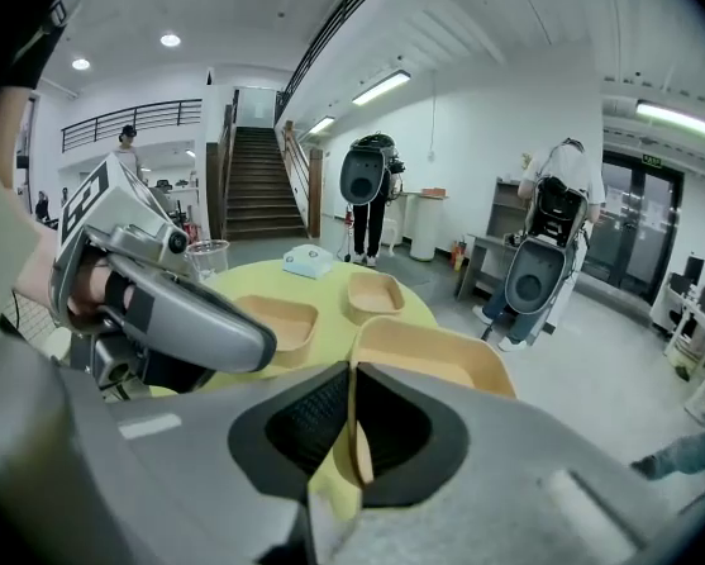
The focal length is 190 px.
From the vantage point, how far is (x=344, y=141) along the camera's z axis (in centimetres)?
366.3

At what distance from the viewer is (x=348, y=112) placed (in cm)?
320.4

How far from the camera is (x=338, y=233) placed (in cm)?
311.8

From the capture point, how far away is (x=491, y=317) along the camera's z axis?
1.465m

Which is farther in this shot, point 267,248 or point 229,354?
point 267,248

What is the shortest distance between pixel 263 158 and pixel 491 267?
4708mm

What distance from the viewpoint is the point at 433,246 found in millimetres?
2053

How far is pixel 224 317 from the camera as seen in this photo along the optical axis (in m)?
0.090

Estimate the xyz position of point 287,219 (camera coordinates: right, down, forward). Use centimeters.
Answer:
(-102.3, -98.3, 283.8)

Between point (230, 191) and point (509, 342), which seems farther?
point (230, 191)

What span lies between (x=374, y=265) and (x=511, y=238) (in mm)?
1269

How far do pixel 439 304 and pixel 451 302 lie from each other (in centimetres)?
16.2

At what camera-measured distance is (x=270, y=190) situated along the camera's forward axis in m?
3.080

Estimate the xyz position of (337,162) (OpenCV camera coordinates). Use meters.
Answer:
(-0.370, -2.872, 4.096)

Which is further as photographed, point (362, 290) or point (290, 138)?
point (290, 138)

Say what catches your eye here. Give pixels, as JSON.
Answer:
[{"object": "tan container", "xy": [441, 357]}]

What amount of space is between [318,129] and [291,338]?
5.019 metres

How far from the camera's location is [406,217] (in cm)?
261.6
